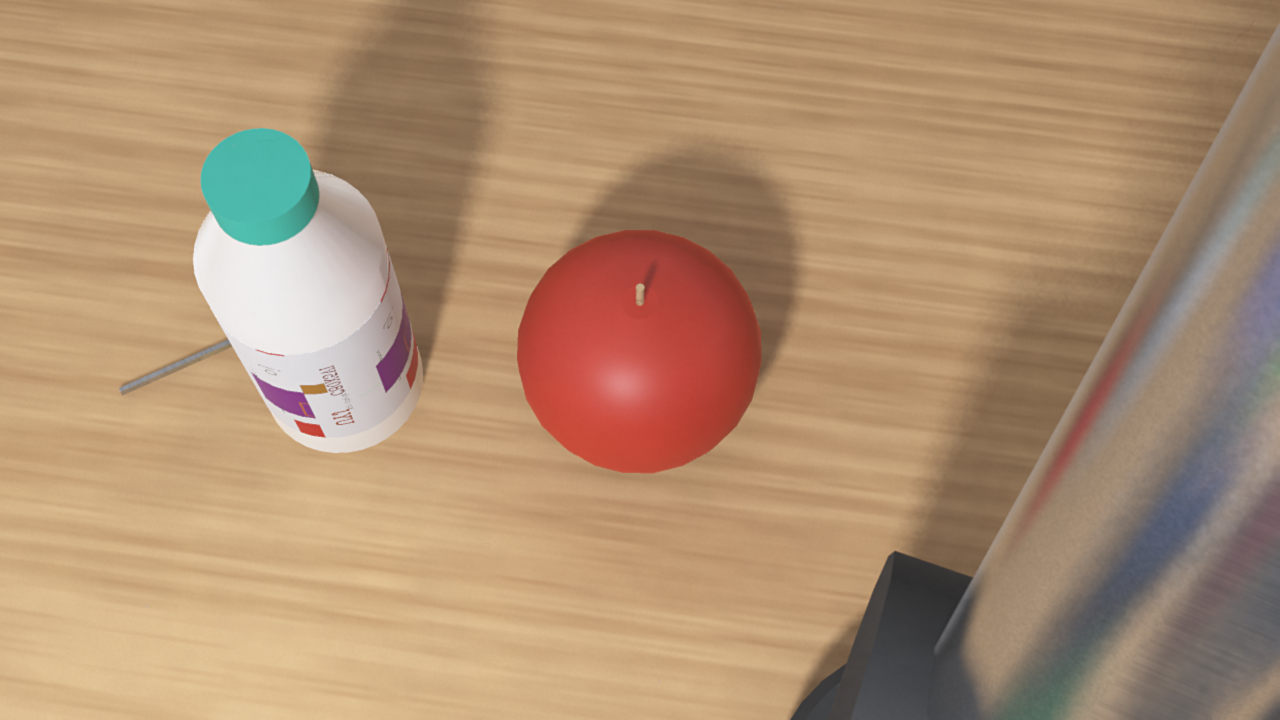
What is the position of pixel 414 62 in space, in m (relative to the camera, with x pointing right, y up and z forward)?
(-0.089, 0.117, 0.602)

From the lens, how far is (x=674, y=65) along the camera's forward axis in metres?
0.602

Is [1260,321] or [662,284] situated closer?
[1260,321]

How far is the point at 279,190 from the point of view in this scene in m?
0.415

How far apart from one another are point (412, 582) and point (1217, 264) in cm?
35.9

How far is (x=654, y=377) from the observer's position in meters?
0.472

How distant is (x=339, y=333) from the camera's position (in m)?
0.456

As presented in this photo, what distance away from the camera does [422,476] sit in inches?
20.95

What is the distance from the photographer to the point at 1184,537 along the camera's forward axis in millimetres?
231

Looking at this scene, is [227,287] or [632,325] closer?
[227,287]

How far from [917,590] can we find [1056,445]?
0.321 feet

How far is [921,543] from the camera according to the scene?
524 millimetres

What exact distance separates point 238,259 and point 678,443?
0.485 ft

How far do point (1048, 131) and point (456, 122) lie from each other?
22.9cm

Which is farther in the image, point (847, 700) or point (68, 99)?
point (68, 99)

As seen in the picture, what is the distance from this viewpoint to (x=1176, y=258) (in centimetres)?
21.8

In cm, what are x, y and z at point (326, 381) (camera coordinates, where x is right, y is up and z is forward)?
(-9.8, -0.7, 47.9)
